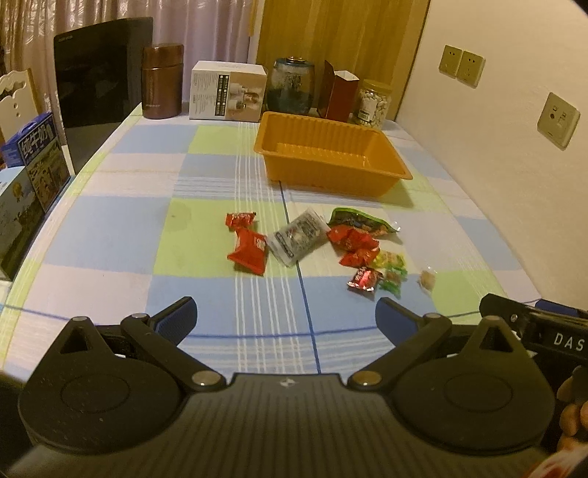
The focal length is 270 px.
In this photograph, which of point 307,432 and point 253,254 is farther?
point 253,254

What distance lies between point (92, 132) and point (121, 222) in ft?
2.400

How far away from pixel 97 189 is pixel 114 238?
13.6cm

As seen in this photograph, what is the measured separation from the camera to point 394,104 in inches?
32.39

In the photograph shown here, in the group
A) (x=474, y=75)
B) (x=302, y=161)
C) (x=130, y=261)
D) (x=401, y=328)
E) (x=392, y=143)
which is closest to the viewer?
(x=401, y=328)

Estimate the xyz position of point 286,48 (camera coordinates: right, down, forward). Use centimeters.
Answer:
(-0.2, -52.5, 65.9)

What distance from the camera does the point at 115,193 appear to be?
0.379 meters

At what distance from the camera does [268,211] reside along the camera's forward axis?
40.7cm

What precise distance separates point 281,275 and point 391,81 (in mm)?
785

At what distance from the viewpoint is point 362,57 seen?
2.287ft

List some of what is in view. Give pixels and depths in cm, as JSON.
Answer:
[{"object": "orange tray", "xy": [333, 152], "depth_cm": 58.5}, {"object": "scattered snacks", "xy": [298, 237], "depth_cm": 34.4}, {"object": "checked table", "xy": [110, 176], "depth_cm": 40.7}, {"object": "cloth", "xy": [121, 235], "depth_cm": 31.9}]

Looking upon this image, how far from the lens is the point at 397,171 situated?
1.523 ft

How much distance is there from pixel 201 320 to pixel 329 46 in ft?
2.568

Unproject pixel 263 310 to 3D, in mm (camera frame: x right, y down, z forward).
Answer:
(-25, 83, 283)

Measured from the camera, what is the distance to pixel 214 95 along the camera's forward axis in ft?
1.927

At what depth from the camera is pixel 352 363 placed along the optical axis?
250mm

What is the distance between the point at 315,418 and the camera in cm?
4.7

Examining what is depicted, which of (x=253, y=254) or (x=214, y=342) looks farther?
(x=253, y=254)
